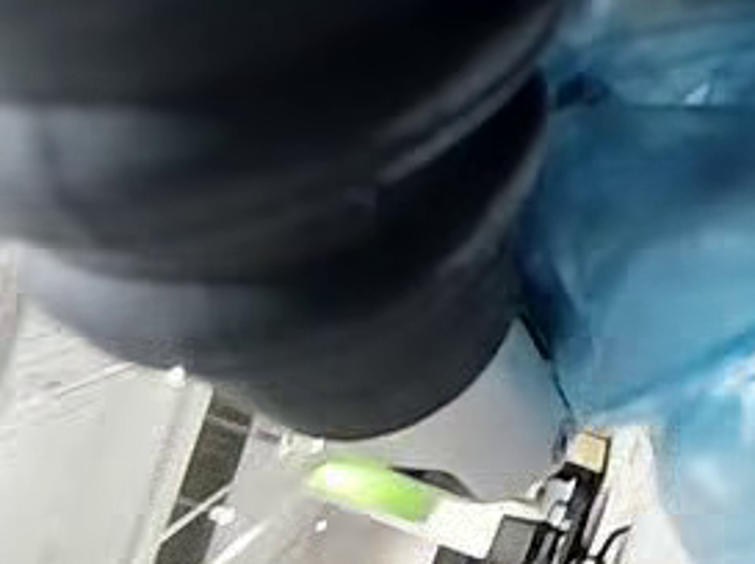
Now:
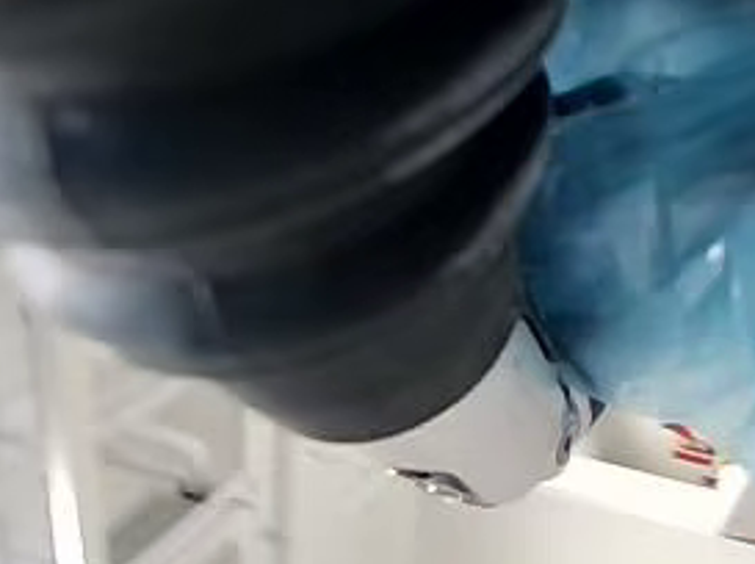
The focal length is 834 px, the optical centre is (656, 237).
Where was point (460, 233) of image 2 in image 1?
on the gripper
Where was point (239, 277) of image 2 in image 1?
on the gripper
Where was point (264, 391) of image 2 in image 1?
on the gripper
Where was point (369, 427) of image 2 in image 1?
on the gripper
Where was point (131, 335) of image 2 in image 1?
on the gripper
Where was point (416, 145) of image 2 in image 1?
on the gripper
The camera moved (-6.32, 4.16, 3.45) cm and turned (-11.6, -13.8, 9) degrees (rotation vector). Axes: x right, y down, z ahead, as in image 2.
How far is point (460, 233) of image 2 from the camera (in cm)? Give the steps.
In image 1: it moves with the camera, so can't triangulate
Estimated depth ≈ 8.6 cm
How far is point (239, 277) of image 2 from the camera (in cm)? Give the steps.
In image 1: it moves with the camera, so can't triangulate
Estimated depth ≈ 8.1 cm
